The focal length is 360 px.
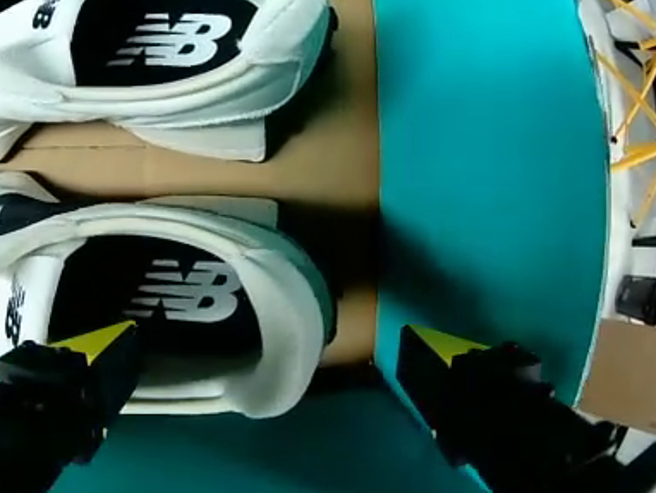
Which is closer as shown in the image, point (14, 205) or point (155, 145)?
point (14, 205)

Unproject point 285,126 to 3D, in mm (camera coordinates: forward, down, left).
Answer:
(195, -68, 23)

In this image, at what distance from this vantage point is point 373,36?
201 mm

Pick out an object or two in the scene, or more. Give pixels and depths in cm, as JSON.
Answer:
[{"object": "brown cardboard liner", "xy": [347, 143], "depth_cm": 20.5}]

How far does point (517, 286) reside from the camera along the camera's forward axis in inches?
4.25

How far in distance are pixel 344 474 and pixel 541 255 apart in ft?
0.35

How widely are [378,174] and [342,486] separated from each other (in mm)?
167

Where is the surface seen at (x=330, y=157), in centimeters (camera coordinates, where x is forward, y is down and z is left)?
(20.4, -5.1, -0.2)

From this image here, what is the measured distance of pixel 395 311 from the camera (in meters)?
0.20

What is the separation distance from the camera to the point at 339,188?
20.7cm

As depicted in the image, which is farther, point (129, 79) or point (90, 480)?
point (129, 79)

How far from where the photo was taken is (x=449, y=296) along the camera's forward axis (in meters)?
0.15

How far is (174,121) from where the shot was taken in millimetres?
125

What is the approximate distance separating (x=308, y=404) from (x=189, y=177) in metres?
0.14

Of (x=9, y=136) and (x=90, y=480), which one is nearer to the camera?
(x=90, y=480)

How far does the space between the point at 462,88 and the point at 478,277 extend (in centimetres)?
7.3

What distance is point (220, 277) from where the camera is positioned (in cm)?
15.6

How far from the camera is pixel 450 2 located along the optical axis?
0.12m
